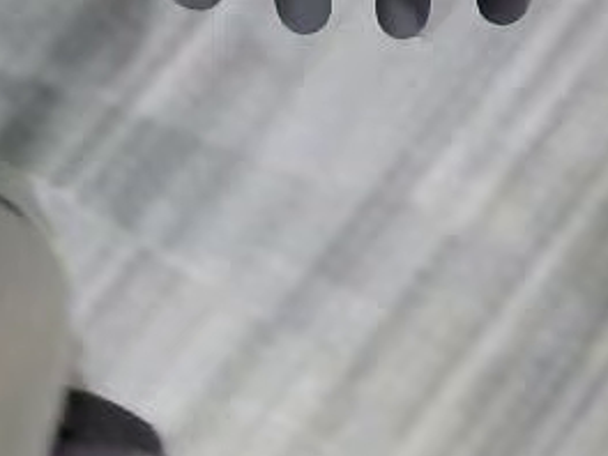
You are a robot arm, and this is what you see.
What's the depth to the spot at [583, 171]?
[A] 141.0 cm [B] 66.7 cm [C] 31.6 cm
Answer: B
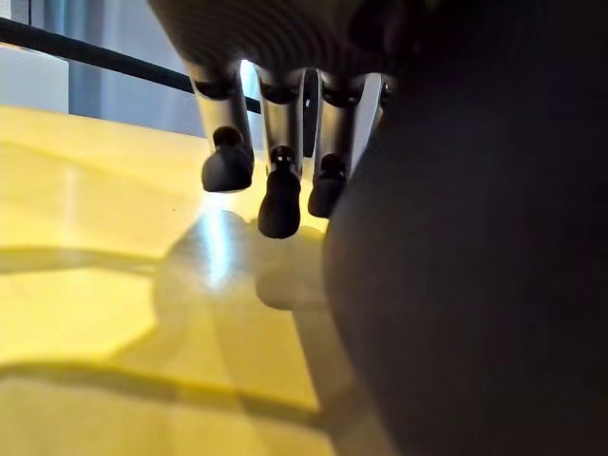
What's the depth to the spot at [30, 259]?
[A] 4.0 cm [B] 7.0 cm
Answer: B
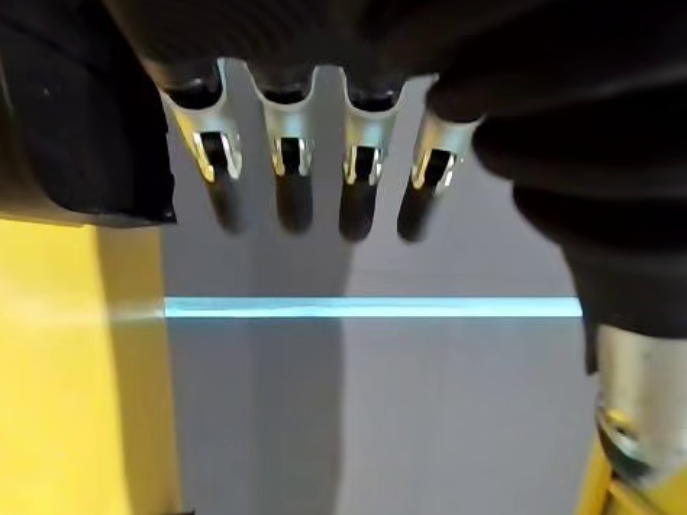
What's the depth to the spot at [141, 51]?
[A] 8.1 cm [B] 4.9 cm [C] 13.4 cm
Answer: A
